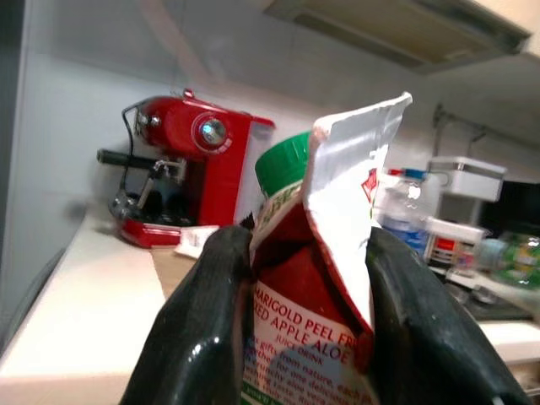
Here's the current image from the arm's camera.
Operator: Say the depth of the point at (404, 58).
1. 140.0 cm
2. 94.5 cm
3. 63.8 cm
4. 43.1 cm
Robot: 2
Operator: depth check: the point at (383, 56) beyond the point at (353, 361)?
1. Yes
2. No
Robot: 1
Operator: How long would a straight line from the point at (519, 56) to the juice carton at pixel (316, 261) be?
1. 328.0 cm
2. 102.6 cm
3. 586.5 cm
4. 183.5 cm
Robot: 2
Operator: Work out how far the juice carton at pixel (316, 261) is from the camera's viewpoint.
1. 3.5 cm
2. 6.8 cm
Robot: 2
Operator: Of the point at (245, 95) and the point at (412, 238), which is a longer way from the camera?
1. the point at (412, 238)
2. the point at (245, 95)
Robot: 2
Operator: Tell me which of the point at (335, 344) and the point at (519, 56) sits nearer to the lens.
1. the point at (519, 56)
2. the point at (335, 344)
Robot: 2
